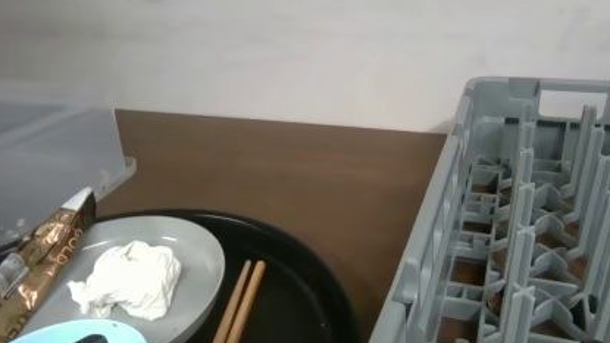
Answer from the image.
- In this picture, how far from the camera is pixel (406, 130)?
- 651 mm
- Please identify which of pixel (576, 305) and pixel (350, 12) is nearest the camera.
- pixel (576, 305)
- closest to cam between pixel (374, 30) and pixel (425, 340)?
- pixel (425, 340)
